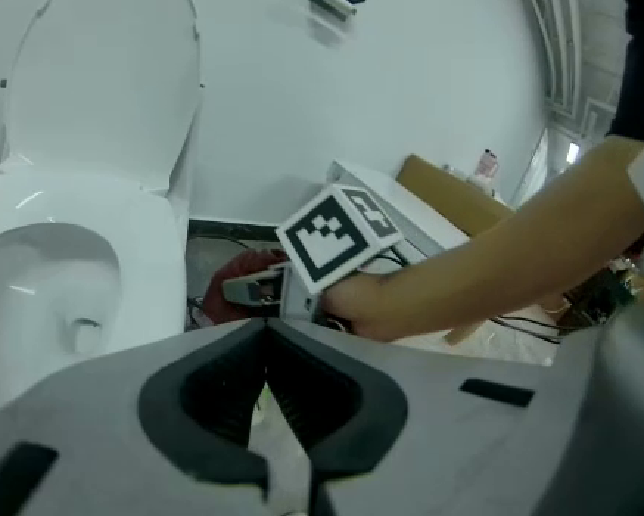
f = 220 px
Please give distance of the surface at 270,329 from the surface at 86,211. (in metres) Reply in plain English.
A string stretched from the surface at 270,329 to the surface at 86,211 would measure 0.331 meters.
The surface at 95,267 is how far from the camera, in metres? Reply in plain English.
The estimated depth of the surface at 95,267 from the camera is 0.278 meters.
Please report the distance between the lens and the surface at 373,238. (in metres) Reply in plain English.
In this image, the depth of the surface at 373,238 is roughly 0.164 meters.
